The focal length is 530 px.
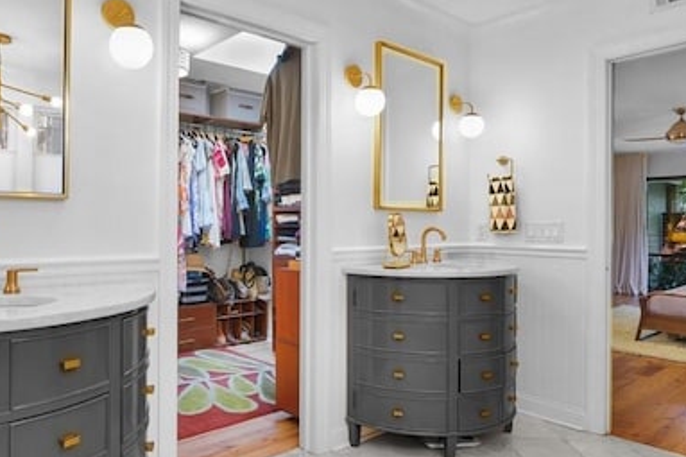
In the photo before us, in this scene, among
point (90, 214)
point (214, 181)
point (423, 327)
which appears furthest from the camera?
point (214, 181)

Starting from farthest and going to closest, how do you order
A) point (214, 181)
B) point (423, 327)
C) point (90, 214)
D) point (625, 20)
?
point (214, 181) → point (625, 20) → point (423, 327) → point (90, 214)

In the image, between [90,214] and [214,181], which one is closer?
[90,214]

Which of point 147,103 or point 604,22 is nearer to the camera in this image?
point 147,103

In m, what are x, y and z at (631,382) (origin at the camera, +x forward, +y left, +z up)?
(4.32, -2.09, -1.14)

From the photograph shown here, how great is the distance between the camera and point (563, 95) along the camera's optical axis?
11.0 ft

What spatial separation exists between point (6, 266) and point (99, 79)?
758 millimetres

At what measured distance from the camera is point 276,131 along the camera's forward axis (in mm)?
3281

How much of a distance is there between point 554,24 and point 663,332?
4.04m

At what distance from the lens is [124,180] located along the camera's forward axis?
196 cm

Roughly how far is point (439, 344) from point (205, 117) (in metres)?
3.14

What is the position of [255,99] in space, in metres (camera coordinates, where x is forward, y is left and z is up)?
(5.13, 0.88, 1.26)

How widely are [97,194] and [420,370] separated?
171 cm

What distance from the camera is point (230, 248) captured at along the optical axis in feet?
17.7

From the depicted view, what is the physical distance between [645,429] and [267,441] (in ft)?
7.05

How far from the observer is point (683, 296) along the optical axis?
5.70 meters

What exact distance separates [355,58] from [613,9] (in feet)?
4.78

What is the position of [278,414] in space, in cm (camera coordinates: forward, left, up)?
(327, 41, -115)

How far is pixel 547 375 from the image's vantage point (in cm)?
339

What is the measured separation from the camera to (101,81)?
74.5 inches

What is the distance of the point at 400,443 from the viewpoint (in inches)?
114

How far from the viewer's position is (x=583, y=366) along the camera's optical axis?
3.24 meters

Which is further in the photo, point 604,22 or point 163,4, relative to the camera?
point 604,22
